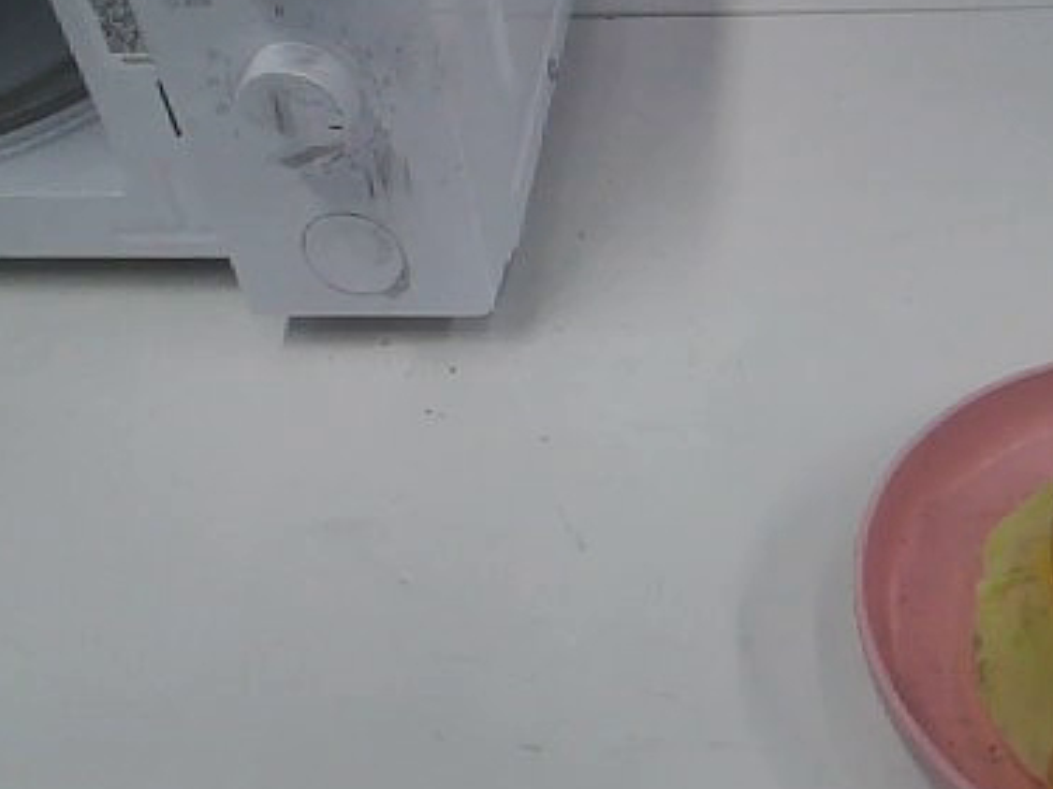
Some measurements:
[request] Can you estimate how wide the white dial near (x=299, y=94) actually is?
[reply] roughly 3.3cm
